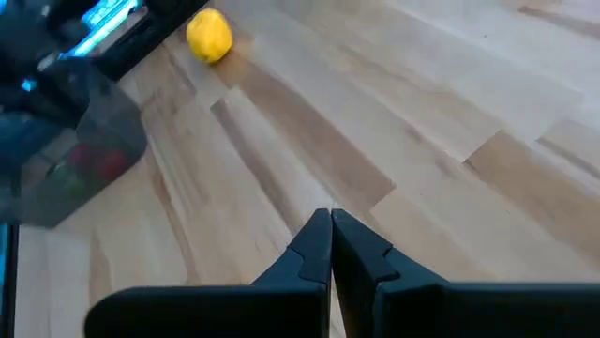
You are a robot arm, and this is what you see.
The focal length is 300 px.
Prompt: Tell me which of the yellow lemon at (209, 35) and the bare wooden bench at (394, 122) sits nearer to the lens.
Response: The bare wooden bench.

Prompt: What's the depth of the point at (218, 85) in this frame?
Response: 37.9cm.

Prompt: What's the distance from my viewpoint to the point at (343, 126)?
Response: 27.6cm.

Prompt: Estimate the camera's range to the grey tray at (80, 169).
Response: 34.7cm.

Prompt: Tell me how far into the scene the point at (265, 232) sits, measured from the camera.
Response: 26.0cm.

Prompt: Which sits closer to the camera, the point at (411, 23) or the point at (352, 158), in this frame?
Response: The point at (352, 158).

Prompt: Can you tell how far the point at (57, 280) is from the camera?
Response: 33.8cm.

